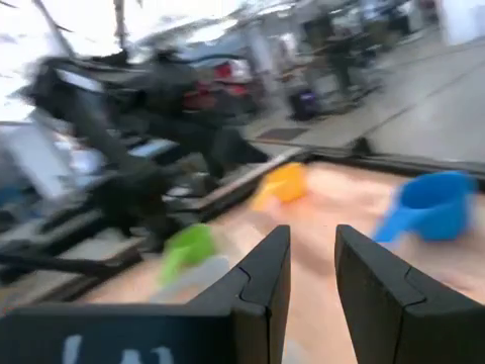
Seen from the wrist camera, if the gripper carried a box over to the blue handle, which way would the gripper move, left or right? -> Right.
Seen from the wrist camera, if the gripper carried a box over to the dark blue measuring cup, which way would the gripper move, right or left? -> Right.
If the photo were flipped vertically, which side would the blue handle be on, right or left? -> Right.
